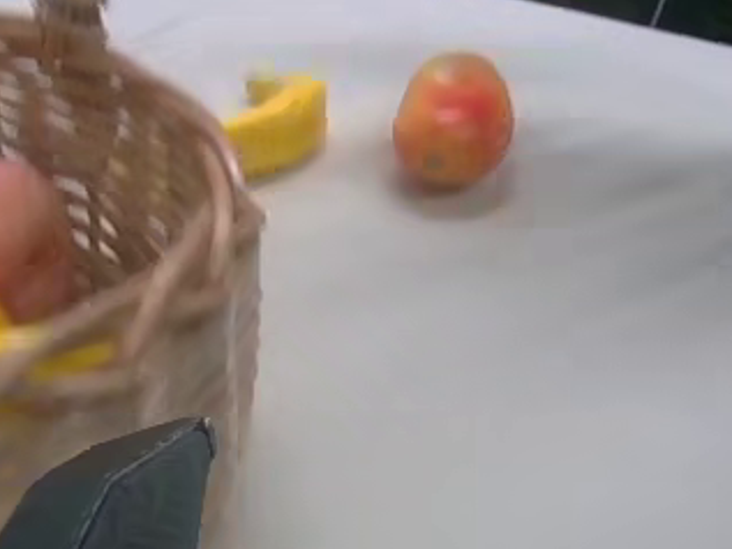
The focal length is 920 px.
(1) At what distance from the camera does the surface at x=488, y=185 appear? (Unit: cm)
Solution: 45.6
(2) Who's closer to the camera, the surface at x=139, y=116 or the surface at x=213, y=252?
Solution: surface at x=213, y=252
(3) If I'm looking through this camera, how far away is the surface at x=88, y=8? (Unit: cm)
Solution: 28.4
(4) Say which is more distant from the camera: the surface at x=603, y=331 or the surface at x=229, y=197.
Solution: surface at x=603, y=331
(5) Could you work out the distance between the surface at x=229, y=197 and the surface at x=213, y=252? (Unit: cm)
Solution: 2.6
(6) Depth reading at the surface at x=118, y=139? (Unit: cm)
Solution: 28.7
